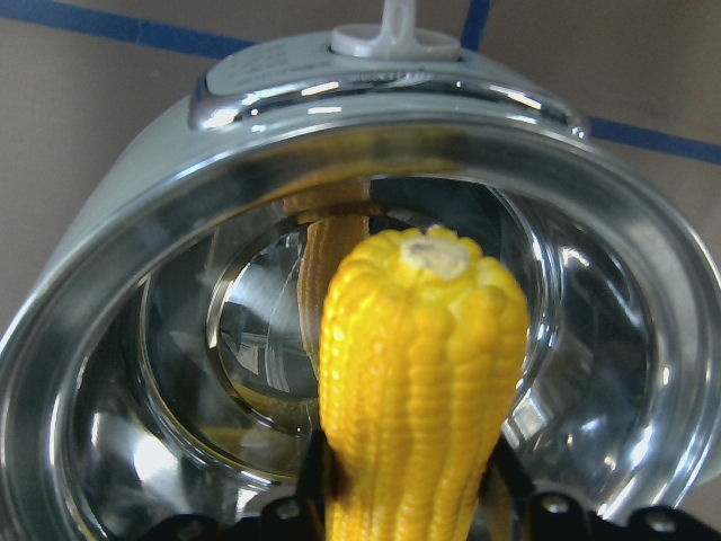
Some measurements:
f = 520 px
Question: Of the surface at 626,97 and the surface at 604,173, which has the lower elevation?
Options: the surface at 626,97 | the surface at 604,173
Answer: the surface at 626,97

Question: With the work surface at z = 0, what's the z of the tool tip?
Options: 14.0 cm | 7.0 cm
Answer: 14.0 cm

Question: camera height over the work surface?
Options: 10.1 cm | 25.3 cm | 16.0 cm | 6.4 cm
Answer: 25.3 cm

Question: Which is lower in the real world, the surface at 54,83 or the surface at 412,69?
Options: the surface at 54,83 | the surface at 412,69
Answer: the surface at 54,83

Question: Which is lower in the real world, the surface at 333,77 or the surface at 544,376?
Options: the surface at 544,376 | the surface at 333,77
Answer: the surface at 544,376

